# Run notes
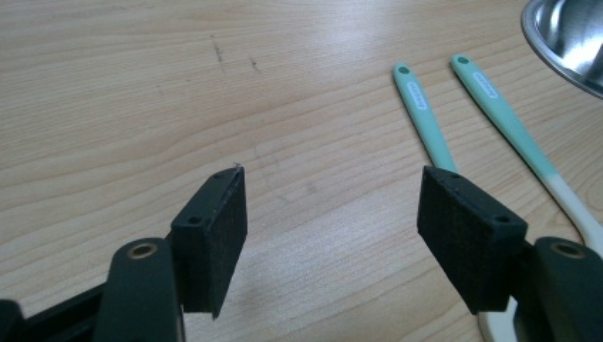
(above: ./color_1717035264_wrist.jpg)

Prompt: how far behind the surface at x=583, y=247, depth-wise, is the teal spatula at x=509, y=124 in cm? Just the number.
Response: 12.8

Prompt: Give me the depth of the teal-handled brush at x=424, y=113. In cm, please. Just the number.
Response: 19.1

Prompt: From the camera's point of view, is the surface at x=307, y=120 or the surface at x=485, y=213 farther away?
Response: surface at x=307, y=120

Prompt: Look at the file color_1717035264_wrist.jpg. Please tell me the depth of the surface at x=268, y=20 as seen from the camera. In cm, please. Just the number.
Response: 23.8

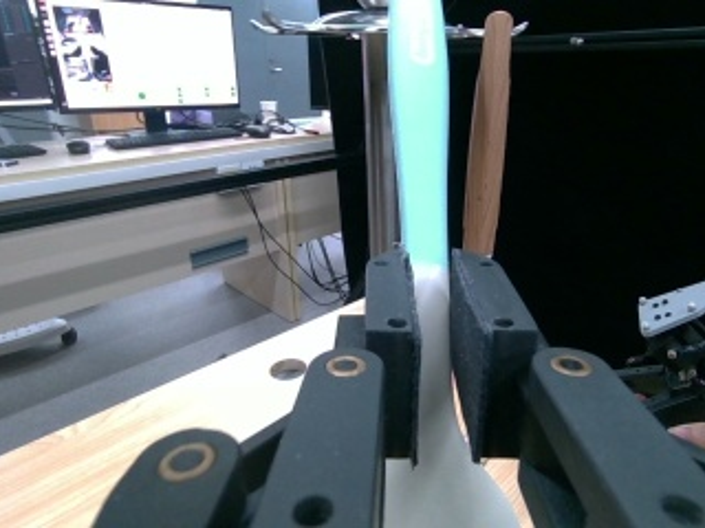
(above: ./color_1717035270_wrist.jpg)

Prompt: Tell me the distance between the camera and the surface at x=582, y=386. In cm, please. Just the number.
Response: 6.5

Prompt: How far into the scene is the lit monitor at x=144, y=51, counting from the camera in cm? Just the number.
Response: 167.1

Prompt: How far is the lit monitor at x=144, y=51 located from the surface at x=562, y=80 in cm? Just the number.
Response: 138.7

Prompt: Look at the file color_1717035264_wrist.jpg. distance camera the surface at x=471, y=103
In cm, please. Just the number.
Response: 20.8

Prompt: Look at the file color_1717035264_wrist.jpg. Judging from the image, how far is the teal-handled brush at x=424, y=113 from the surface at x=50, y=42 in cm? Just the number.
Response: 25.6

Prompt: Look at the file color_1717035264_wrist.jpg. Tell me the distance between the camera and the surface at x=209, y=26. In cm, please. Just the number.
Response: 23.0

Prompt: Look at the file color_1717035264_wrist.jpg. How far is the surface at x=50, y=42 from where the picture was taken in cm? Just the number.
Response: 21.2

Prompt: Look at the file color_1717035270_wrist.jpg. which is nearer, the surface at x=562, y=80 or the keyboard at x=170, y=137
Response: surface at x=562, y=80

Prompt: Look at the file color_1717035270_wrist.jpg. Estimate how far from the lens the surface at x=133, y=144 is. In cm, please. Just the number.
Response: 160.8

